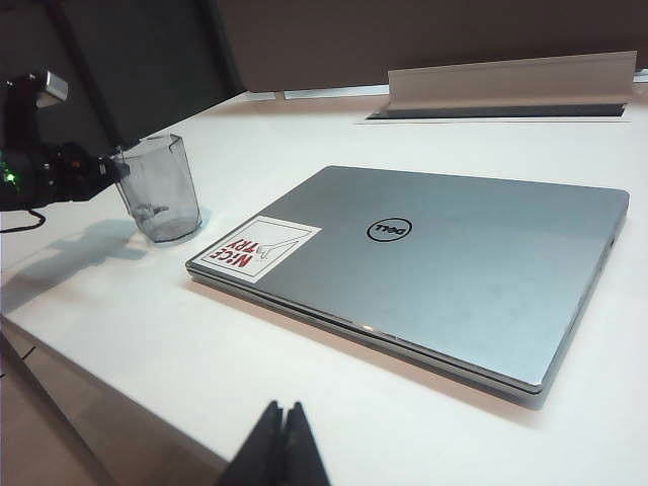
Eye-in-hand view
How far is the cup at x=163, y=190 from where the picture was taken? (in cm) Roughly is fine.
Answer:
49 centimetres.
How do the spot at pixel x=297, y=213 and the laptop at x=444, y=263 compare, which is closer to the camera?
Answer:
The laptop at x=444, y=263.
how far is it the cup at x=163, y=190 to the spot at pixel x=340, y=285
(in cm) Roughly is fine.
Answer:
25 centimetres.
